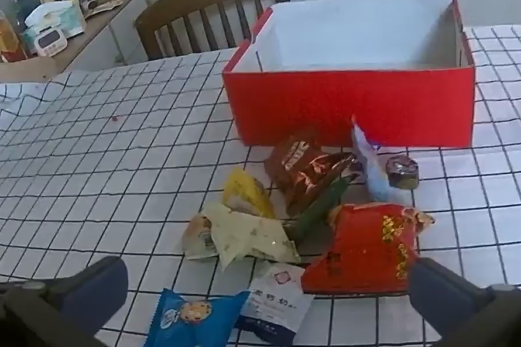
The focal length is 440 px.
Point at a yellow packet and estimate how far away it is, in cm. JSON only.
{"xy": [247, 194], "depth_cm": 43.9}
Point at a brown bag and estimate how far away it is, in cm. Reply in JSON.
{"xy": [309, 165], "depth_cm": 43.2}
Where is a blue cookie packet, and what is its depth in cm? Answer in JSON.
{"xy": [192, 321], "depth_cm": 32.7}
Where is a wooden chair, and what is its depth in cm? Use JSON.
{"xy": [215, 7], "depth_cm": 121.8}
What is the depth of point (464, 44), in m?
0.447
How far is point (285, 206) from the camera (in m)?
0.459
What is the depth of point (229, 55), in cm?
77.6
